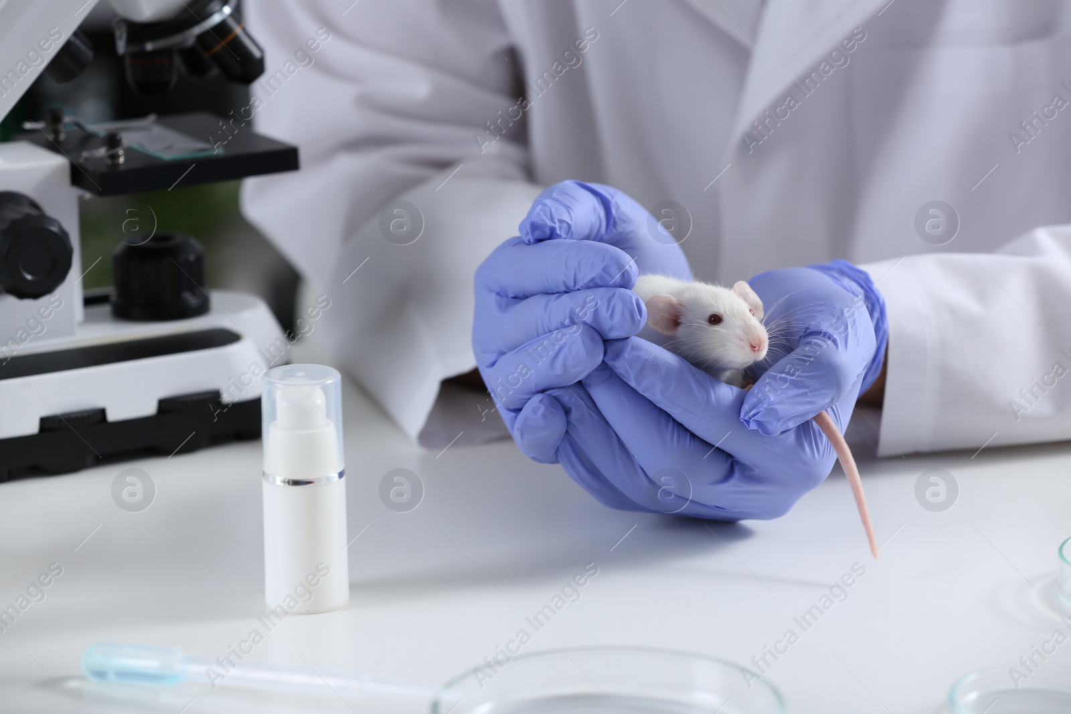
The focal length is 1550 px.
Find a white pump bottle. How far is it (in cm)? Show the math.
Location: (304, 488)
Opposite edges: (300, 364), (306, 610)
Size in pixels = sqrt((306 - 300)^2 + (610 - 364)^2) = 246 px
Actual size: about 9.7 cm
Distance from the camera = focal length * actual size / size in pixels = 1550 * 9.7 / 246 = 61.1 cm
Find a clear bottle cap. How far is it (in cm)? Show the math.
Location: (302, 422)
Opposite edges: (302, 364), (302, 478)
Size in pixels = 478 - 364 = 114 px
Actual size: about 4.5 cm
Distance from the camera = focal length * actual size / size in pixels = 1550 * 4.5 / 114 = 61.2 cm
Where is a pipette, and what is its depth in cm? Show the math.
Location: (226, 674)
Opposite edges: (81, 658), (458, 697)
Size in pixels = sqrt((458 - 81)^2 + (697 - 658)^2) = 379 px
Actual size: about 13.9 cm
Distance from the camera = focal length * actual size / size in pixels = 1550 * 13.9 / 379 = 56.8 cm
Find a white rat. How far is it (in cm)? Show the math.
Location: (726, 347)
Opposite edges: (653, 274), (876, 559)
Size in pixels = sqrt((876 - 653)^2 + (559 - 274)^2) = 362 px
Actual size: about 15.2 cm
Distance from the camera = focal length * actual size / size in pixels = 1550 * 15.2 / 362 = 65.1 cm
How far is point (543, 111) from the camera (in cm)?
92.8
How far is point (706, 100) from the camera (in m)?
0.89
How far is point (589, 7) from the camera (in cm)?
90.8
